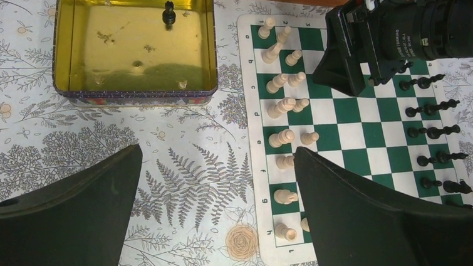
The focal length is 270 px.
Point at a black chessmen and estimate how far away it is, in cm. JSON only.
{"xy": [435, 132], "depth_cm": 39.9}
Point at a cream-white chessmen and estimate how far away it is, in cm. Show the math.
Position in the image: (269, 24)
Edge pixels: (261, 38), (271, 18)
Apparent span = √((271 - 261)² + (38 - 18)²) = 22 px
Actual span ≈ 3.1 cm
Distance from the camera = focal length × actual span / apparent span = 270 × 3.1 / 22 = 38.0 cm
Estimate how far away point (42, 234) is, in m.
0.066
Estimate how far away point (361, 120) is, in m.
0.386
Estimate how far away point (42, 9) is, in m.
0.332
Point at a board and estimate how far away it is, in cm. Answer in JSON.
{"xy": [361, 124], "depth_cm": 38.4}
